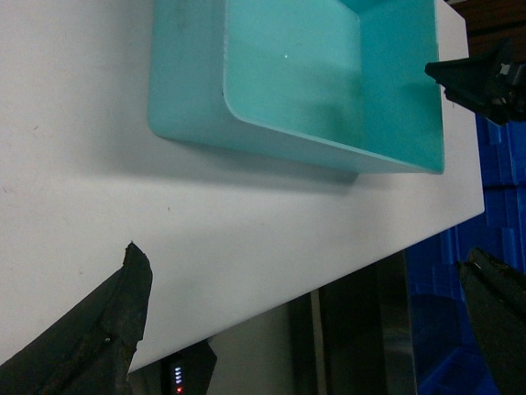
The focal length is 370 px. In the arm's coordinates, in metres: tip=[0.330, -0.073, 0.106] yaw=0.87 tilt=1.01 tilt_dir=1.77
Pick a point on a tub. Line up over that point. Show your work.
Tub: at (304, 57)
Going straight down, the gripper lands at: (89, 266)
Gap right in the picture ≈ 0.200 m
Gap up in the picture ≈ 0.212 m
Picture right, in the arm's axes = (cos(yaw), sin(yaw)) = (cos(0.87), sin(0.87)) = (0.645, 0.764)
Picture up, in the arm's axes = (-sin(yaw), cos(yaw)) = (-0.764, 0.645)
Move = gap right * picture right + gap up * picture up = 0.200 * (0.645, 0.764) + 0.212 * (-0.764, 0.645) = (-0.033, 0.290) m
New position = tip + move = (0.330, -0.073) + (-0.033, 0.290) = (0.297, 0.217) m
Length of the move = sqrt((-0.033)^2 + 0.290^2) = 0.292 m
Already lined up (within 0.02 m)? 0.292 >= 0.02, so no
